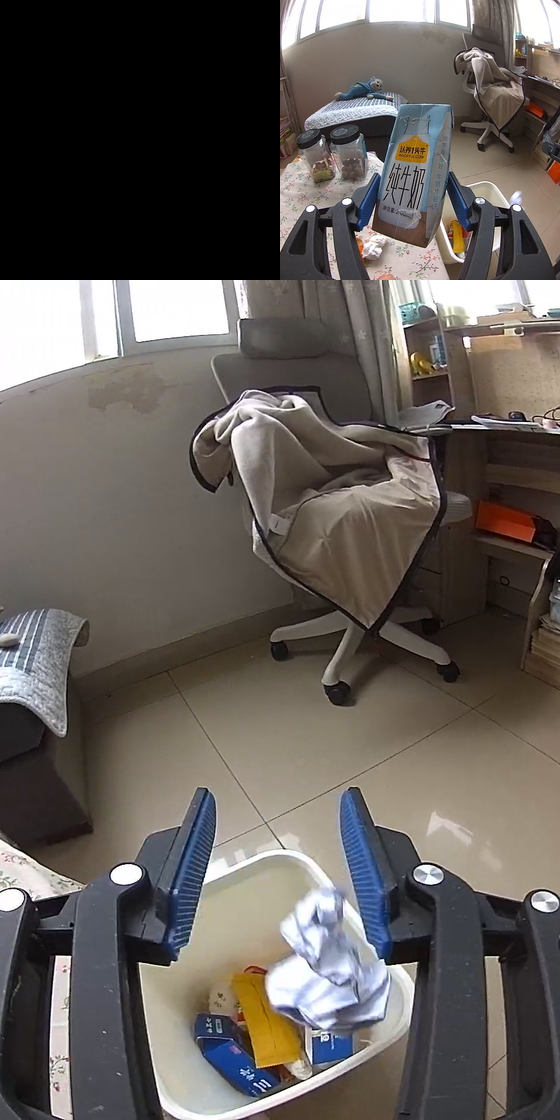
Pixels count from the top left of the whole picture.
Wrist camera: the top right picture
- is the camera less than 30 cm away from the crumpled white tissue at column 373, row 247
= yes
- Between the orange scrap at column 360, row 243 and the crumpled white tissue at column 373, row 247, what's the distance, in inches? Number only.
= 1.9
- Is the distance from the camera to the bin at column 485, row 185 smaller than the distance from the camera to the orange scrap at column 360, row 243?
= no
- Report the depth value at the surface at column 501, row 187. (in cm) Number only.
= 67.9
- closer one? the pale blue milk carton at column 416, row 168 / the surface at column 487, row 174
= pale blue milk carton at column 416, row 168
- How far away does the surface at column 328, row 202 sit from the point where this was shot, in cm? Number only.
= 28.8
